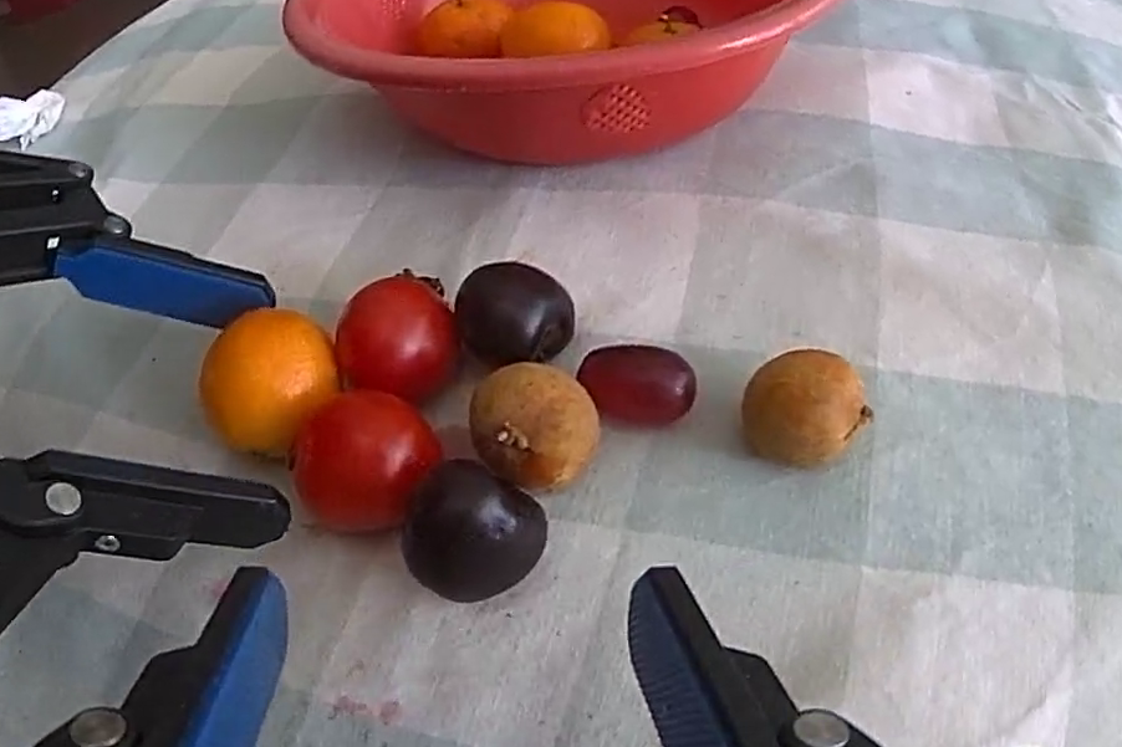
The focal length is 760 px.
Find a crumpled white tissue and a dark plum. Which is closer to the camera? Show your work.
Crumpled white tissue: at (27, 114), depth ≈ 35.7 cm
Dark plum: at (475, 528), depth ≈ 14.3 cm
Comparison: 14.3 < 35.7
Answer: dark plum
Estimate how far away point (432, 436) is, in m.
0.166
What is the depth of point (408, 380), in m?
0.178
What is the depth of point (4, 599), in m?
0.110
